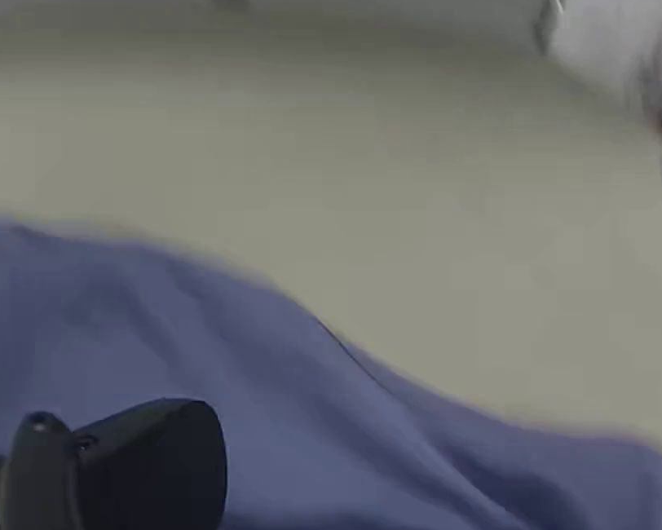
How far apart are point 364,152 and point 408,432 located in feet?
1.14

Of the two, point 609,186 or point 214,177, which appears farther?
point 609,186

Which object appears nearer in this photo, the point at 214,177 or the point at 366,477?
the point at 366,477

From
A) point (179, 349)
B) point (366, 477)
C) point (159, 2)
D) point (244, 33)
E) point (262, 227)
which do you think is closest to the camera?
point (366, 477)

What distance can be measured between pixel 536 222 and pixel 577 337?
17.0 cm

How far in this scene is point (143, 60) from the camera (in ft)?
2.01

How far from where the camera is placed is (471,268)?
0.44m

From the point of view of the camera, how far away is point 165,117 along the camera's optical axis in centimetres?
52.4

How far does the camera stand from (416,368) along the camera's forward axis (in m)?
0.35

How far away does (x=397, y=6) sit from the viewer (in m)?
1.29

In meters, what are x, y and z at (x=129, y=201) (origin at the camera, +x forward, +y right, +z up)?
(0.419, -0.193, 0.051)

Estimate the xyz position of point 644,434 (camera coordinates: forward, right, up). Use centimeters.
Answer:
(31.7, 25.1, -15.8)

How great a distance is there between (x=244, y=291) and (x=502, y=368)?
218 millimetres

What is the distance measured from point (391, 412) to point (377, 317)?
9.5 centimetres

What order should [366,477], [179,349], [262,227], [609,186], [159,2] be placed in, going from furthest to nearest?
[159,2] → [609,186] → [262,227] → [179,349] → [366,477]

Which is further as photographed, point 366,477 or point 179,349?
point 179,349

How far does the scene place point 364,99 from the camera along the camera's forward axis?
0.65 m

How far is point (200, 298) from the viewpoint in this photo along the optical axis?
0.37m

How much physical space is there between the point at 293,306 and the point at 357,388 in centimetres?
8.8

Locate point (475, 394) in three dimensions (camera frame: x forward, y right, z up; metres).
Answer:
(0.342, 0.107, -0.103)

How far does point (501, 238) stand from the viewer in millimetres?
474

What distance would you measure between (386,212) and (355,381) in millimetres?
207

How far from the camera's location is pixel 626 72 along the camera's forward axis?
176.4 centimetres
